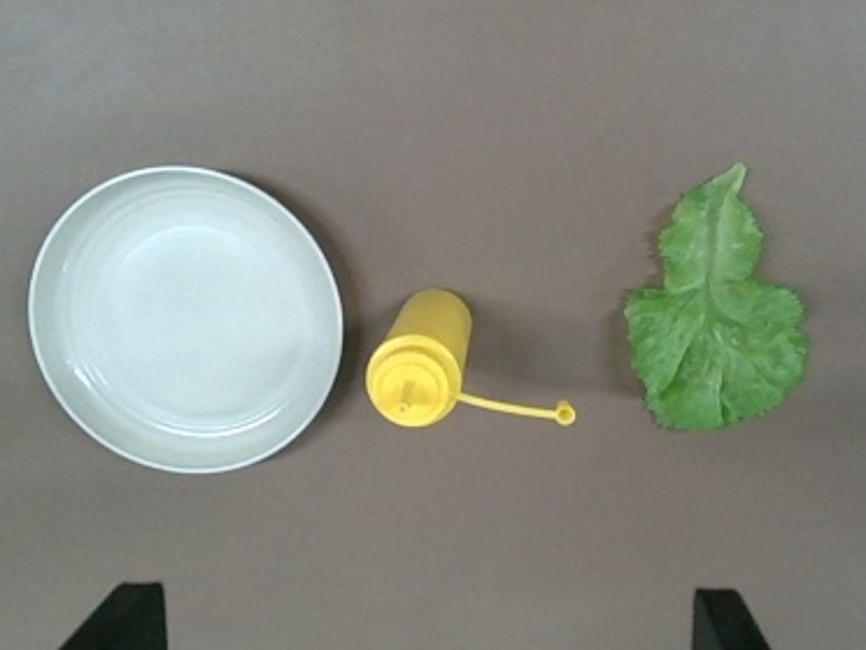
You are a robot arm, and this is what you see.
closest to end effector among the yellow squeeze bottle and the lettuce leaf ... The yellow squeeze bottle.
